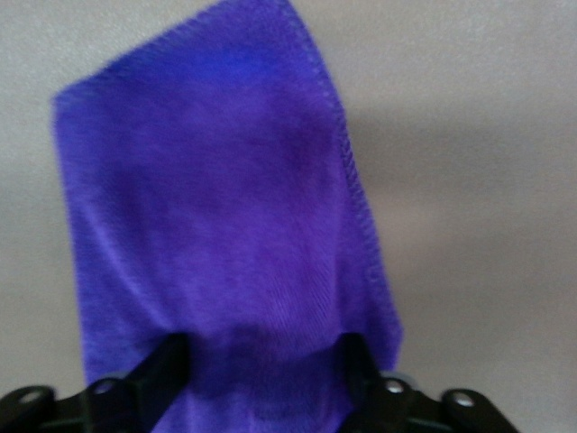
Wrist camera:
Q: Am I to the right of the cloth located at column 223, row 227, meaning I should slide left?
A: yes
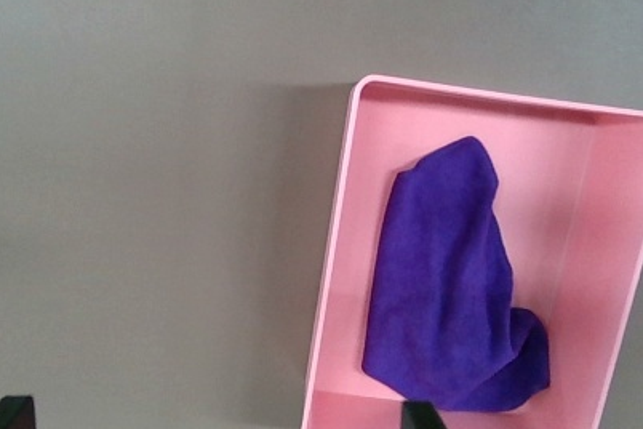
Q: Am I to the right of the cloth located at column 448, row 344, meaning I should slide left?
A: no
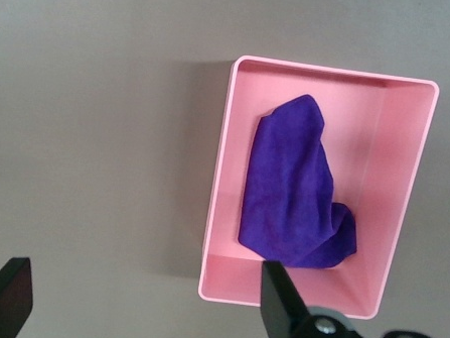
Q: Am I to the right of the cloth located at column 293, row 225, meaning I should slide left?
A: no
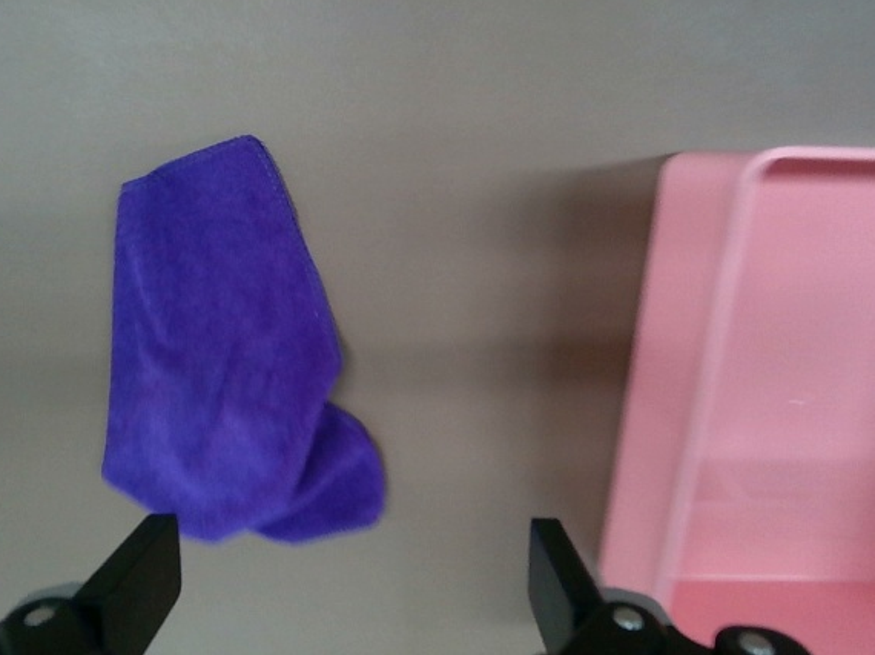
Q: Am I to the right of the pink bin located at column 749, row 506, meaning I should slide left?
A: no
